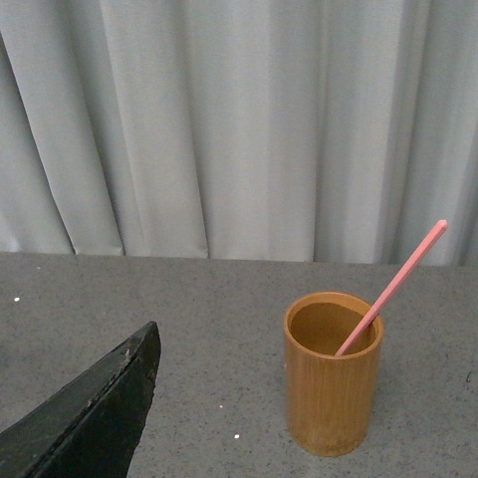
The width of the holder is 2.9 inches.
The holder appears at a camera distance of 11.9 inches.
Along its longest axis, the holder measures 5.9 inches.
